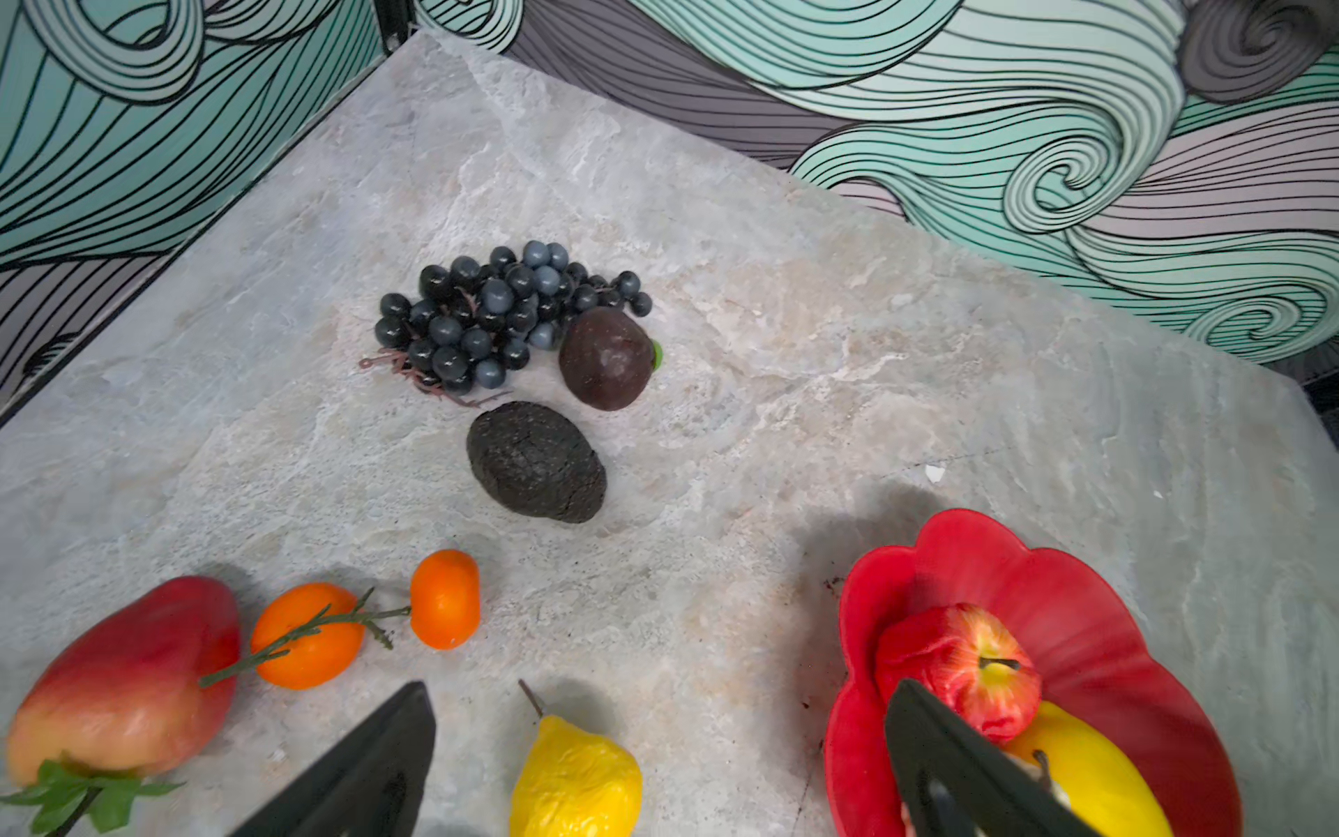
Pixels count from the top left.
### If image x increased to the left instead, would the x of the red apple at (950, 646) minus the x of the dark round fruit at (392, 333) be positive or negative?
negative

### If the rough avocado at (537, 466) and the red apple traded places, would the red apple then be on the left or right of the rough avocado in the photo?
left

